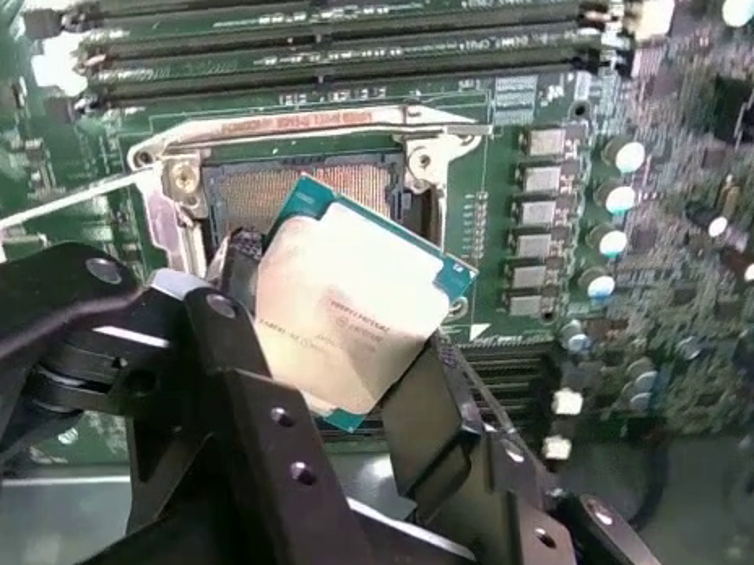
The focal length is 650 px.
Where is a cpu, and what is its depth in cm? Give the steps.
Position in the image: (355, 310)
Edges: (260, 259), (420, 348)
Span in pixels = √((420 − 260)² + (348 − 259)²) = 183 px
Real span ≈ 4.4 cm
Depth = focal length × real span / span in pixels = 650 × 4.4 / 183 = 15.6 cm
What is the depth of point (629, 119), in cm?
18.1
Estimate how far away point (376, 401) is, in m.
0.164
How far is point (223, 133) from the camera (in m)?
0.185
